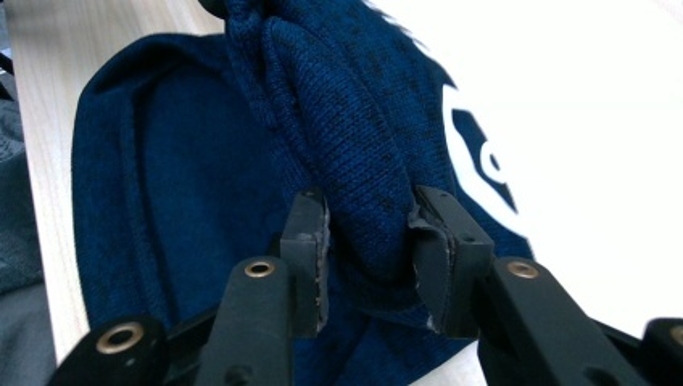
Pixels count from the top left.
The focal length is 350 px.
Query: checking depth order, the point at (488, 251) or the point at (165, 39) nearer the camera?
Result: the point at (488, 251)
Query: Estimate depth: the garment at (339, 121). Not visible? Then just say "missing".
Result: 9.1cm
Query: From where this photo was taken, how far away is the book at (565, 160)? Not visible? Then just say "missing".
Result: missing
